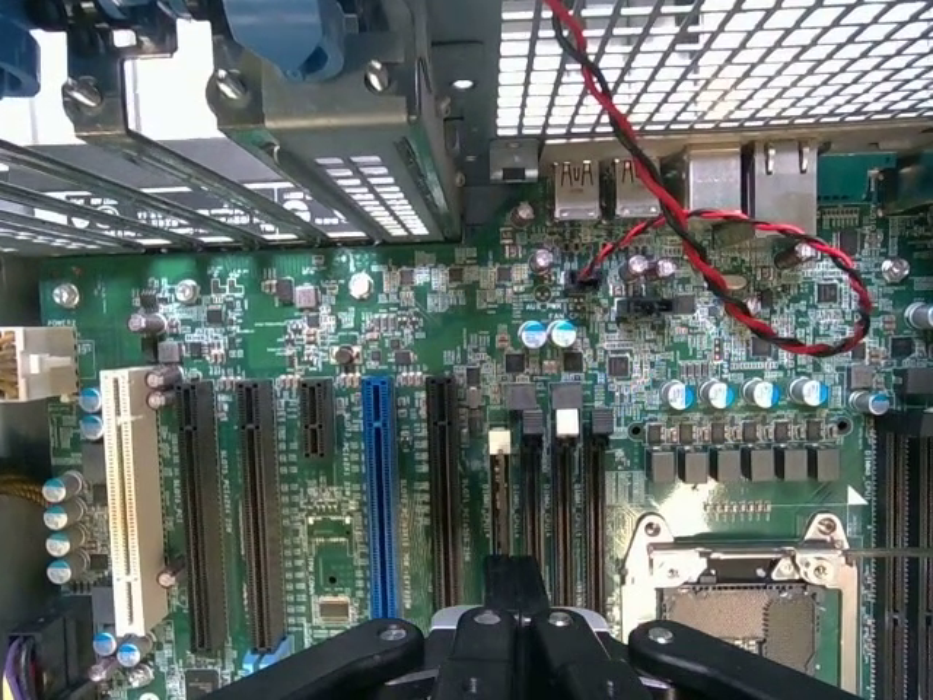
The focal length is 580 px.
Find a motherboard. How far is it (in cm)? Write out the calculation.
Position in the image: (347, 423)
Edge pixels: (50, 430), (875, 426)
Size in pixels = sqrt((875 - 50)^2 + (430 - 426)^2) = 825 px
True size: about 27.6 cm
Distance from the camera = focal length * true size / size in pixels = 580 * 27.6 / 825 = 19.4 cm
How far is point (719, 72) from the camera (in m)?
0.112
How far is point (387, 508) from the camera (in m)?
0.183
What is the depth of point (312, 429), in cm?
18.3
